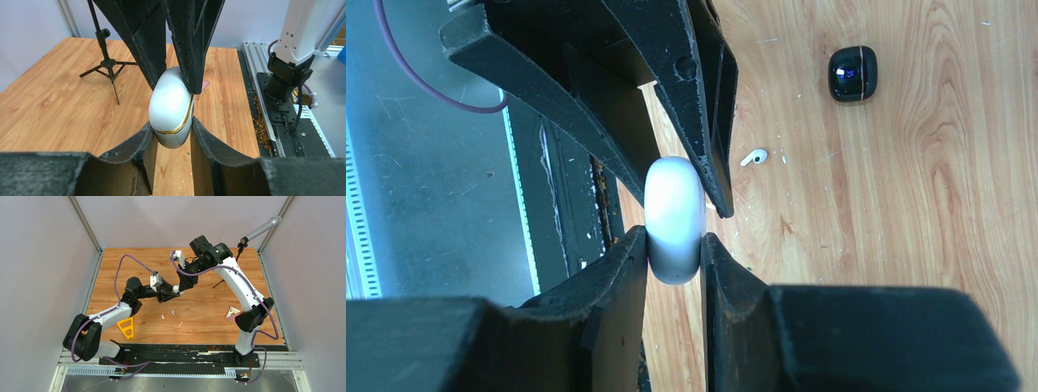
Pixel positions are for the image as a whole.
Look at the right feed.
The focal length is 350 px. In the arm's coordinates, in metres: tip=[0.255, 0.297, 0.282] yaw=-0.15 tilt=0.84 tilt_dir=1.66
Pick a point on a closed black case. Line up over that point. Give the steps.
Closed black case: pixel (851, 74)
Going straight down, the gripper lands at: (674, 236)
Gap right in the picture ≈ 0.108 m
Gap up in the picture ≈ 0.121 m
Picture right, in the arm's axes = (cos(yaw), sin(yaw)) = (cos(-0.15), sin(-0.15)) = (0.989, -0.149)
Picture up, in the arm's axes = (-sin(yaw), cos(yaw)) = (0.149, 0.989)
Move = gap right × picture right + gap up × picture up = 0.108 × (0.989, -0.149) + 0.121 × (0.149, 0.989) = (0.125, 0.104) m
Goal = tip + move = (0.255, 0.297) + (0.125, 0.104) = (0.380, 0.401) m
Length of the move = √(0.125² + 0.104²) = 0.163 m
Lined up to begin with (within 0.02 m)? 0.163 ≥ 0.02, so no
